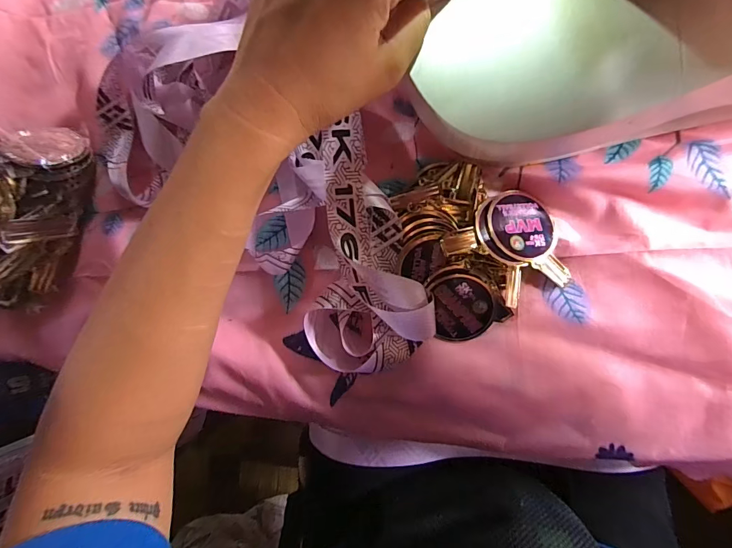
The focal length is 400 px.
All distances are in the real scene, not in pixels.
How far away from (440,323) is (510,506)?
19.0 cm

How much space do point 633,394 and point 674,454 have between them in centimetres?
4.3

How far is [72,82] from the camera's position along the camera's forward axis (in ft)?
1.073

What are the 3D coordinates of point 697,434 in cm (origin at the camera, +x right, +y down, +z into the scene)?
(21.2, 10.3, 25.9)

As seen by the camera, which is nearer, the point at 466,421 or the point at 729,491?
the point at 466,421

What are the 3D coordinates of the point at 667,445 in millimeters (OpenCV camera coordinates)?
(196, 112, 263)

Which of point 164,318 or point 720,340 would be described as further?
point 720,340

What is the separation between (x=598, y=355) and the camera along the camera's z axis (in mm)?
271

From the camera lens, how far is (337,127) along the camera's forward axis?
0.263 meters

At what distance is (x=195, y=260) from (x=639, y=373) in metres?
0.284

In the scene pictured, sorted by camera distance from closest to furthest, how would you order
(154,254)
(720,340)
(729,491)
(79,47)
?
1. (154,254)
2. (720,340)
3. (79,47)
4. (729,491)

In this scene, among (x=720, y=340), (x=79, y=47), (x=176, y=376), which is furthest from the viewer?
(x=79, y=47)

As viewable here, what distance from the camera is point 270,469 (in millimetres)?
1010

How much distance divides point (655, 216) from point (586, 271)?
0.059 meters

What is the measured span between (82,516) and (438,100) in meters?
0.269

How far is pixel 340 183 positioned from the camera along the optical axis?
266 mm

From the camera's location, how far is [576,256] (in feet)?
0.911

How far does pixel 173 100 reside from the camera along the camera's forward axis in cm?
29.2

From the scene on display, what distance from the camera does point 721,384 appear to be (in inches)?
10.07

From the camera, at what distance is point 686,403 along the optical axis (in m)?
0.261

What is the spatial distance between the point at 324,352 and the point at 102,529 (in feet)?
0.483

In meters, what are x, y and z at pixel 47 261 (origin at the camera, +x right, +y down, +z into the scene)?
(-0.239, -0.010, 0.304)

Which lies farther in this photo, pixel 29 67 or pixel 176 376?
pixel 29 67
